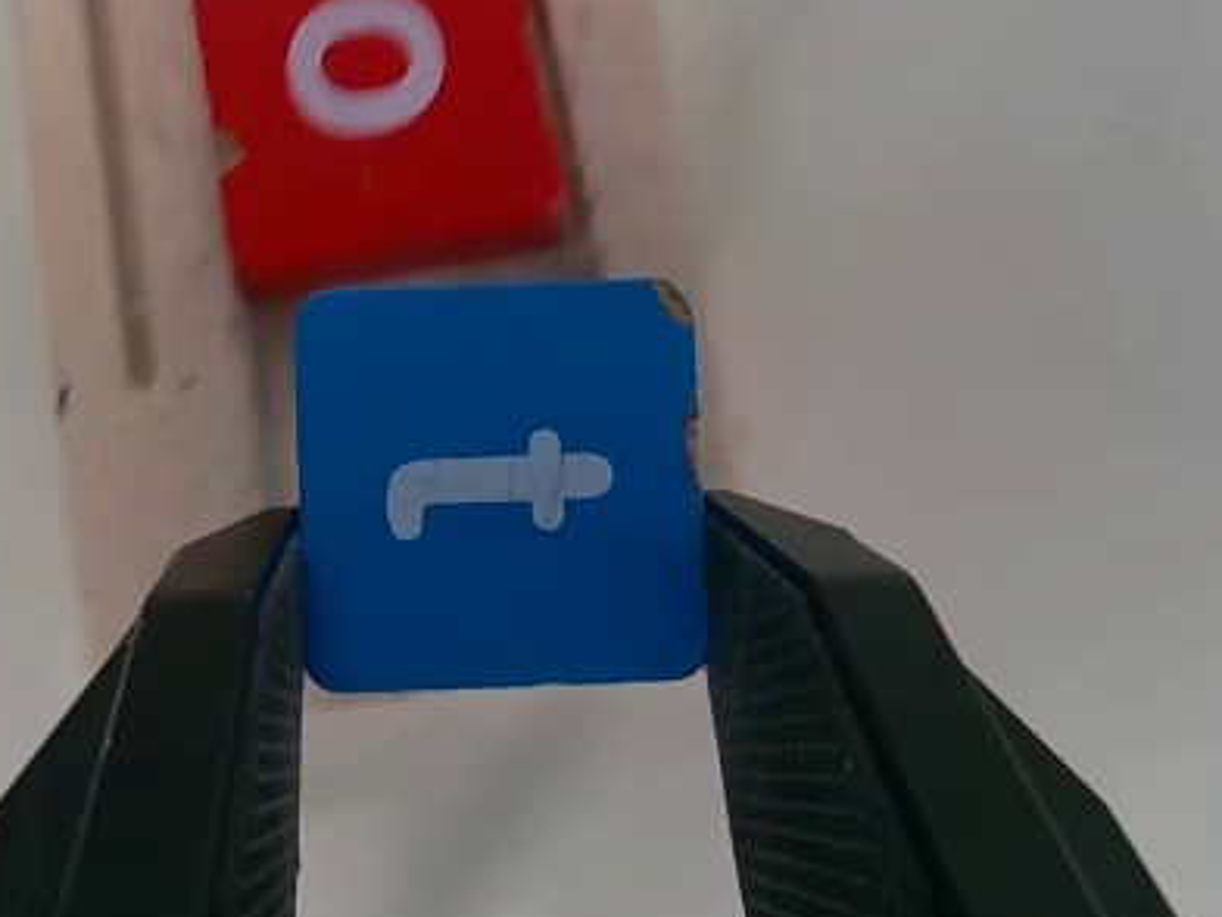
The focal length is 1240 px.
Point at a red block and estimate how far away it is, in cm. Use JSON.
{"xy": [384, 120], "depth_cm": 11.5}
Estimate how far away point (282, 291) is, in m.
0.12
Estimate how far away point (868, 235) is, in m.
0.12
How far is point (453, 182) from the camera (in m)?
0.11
